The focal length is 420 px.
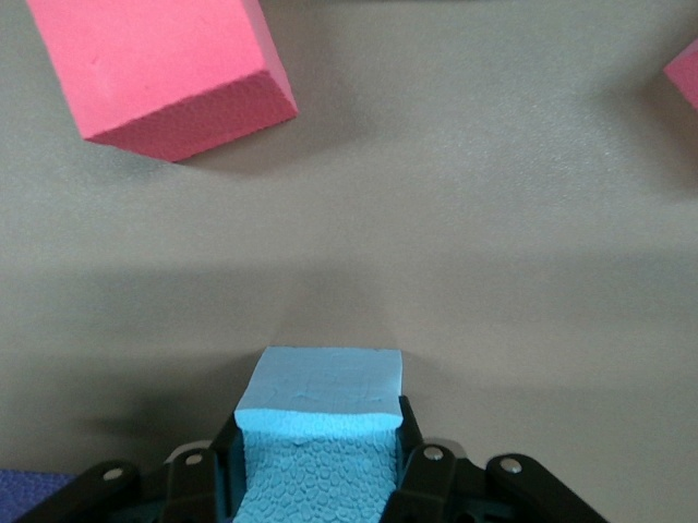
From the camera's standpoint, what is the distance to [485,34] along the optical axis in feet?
0.559

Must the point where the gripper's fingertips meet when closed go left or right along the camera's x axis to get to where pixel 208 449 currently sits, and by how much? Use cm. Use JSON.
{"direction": "left", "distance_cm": 2.9}

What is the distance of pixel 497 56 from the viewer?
171 mm

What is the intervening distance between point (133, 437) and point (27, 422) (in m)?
0.052

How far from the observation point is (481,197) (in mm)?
178

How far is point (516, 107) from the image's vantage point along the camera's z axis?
17.3 centimetres

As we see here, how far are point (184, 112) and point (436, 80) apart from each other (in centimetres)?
10.1

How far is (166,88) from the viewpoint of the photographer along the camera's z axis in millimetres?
119

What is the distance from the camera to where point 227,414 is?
0.629 ft

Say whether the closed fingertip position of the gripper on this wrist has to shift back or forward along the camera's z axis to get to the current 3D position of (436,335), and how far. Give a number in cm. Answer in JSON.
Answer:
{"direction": "forward", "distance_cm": 2.1}

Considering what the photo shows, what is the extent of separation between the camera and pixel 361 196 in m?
0.179

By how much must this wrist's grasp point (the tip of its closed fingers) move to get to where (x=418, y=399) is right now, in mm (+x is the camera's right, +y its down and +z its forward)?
(41, 1, 25)

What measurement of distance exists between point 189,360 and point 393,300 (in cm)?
9.6

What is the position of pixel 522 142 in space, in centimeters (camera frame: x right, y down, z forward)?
(7.1, -5.0, 17.5)

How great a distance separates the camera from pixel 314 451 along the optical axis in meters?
0.126

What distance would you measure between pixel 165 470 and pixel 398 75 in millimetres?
163

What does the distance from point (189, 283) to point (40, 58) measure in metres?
0.115

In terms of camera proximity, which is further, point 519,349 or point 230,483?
point 519,349

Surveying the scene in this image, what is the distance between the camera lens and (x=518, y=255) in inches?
7.08

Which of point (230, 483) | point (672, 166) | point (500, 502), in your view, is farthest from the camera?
point (672, 166)

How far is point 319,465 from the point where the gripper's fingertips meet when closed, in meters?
0.039

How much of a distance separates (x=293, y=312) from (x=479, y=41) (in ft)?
0.449

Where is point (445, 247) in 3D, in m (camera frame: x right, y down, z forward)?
(0.040, -0.007, 0.181)

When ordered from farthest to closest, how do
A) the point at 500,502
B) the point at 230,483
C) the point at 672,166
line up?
the point at 672,166
the point at 230,483
the point at 500,502

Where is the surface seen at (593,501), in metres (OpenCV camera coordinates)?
(0.110, 0.109, 0.190)

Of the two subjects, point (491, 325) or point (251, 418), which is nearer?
point (251, 418)

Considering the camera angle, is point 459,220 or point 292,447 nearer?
point 292,447
